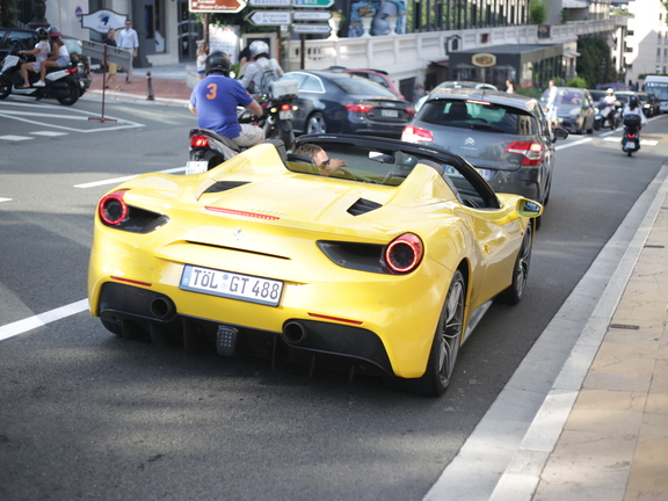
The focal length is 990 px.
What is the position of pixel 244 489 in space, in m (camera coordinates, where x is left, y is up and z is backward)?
(0.37, -0.99, -4.11)

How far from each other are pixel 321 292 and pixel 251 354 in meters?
0.59

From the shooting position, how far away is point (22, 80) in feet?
80.4

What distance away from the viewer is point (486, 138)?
12.0 meters

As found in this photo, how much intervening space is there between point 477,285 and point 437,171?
2.42ft

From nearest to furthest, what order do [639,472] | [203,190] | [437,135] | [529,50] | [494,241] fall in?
[639,472] → [203,190] → [494,241] → [437,135] → [529,50]

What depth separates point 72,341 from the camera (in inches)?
236

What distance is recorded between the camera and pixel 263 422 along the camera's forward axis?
487 cm

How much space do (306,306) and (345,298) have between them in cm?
19

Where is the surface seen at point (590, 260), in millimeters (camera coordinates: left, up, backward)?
(-2692, -103, -10398)

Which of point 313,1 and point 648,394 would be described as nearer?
point 648,394

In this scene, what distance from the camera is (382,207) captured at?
536 cm

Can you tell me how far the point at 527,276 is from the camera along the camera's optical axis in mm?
8414

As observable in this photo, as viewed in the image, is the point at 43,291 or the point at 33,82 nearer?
the point at 43,291

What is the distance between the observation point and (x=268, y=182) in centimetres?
571

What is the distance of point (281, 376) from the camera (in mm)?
5570

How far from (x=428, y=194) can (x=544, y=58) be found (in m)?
60.7

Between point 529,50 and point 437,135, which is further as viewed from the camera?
point 529,50

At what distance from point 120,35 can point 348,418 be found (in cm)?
3396

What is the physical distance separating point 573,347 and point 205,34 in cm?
2944

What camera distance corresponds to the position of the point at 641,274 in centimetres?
936

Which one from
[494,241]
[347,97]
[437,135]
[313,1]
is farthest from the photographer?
[313,1]

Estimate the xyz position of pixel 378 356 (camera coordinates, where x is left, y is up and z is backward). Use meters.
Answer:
(-0.22, -0.53, -4.91)
